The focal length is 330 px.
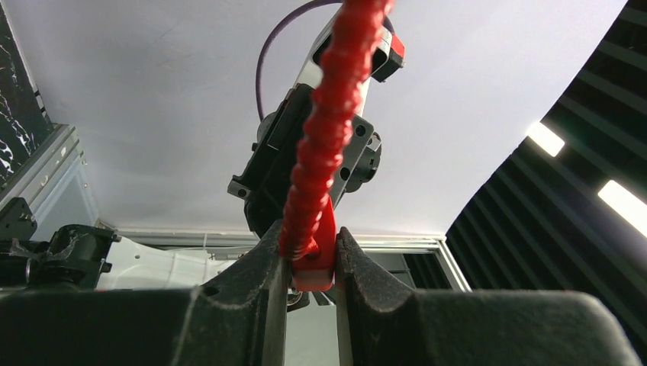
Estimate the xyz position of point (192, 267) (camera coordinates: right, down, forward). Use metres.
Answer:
(-0.206, 0.133, 0.541)

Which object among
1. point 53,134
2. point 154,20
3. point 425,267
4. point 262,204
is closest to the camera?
point 262,204

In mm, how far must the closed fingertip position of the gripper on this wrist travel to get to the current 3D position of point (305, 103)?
108

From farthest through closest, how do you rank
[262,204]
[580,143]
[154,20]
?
[580,143], [154,20], [262,204]

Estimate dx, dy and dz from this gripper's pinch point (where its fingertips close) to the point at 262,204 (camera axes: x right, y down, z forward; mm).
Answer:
(-37, -4, 87)

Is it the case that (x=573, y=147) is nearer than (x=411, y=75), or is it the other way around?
(x=411, y=75)

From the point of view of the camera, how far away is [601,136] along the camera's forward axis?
1.988 m

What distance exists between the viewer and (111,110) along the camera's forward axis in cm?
61.0

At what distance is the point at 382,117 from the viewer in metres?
0.669

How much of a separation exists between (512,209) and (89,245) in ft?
8.946

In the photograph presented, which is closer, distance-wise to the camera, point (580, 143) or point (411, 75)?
point (411, 75)

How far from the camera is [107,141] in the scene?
654 millimetres

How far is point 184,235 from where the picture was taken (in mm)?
835

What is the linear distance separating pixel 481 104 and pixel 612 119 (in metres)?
1.950

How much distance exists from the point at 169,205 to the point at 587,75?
2511 millimetres

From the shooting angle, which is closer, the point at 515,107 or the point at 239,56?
the point at 239,56

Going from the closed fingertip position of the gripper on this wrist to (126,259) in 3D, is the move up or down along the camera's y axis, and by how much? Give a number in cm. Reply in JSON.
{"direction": "down", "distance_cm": 9.0}

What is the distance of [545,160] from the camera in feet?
7.475

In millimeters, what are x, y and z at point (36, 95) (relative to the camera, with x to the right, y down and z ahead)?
(-475, -153, 549)

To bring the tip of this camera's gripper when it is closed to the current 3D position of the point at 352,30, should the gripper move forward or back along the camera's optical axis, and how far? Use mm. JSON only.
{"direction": "back", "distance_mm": 86}

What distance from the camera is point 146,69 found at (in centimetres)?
56.4

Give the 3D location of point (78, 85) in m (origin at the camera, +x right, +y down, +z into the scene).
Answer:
(-0.419, -0.176, 0.571)

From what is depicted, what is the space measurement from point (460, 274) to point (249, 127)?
68.1 cm

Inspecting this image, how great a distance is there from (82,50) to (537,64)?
804mm

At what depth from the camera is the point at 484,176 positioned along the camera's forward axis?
823mm

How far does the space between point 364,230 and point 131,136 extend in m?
0.622

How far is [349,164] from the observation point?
0.231m
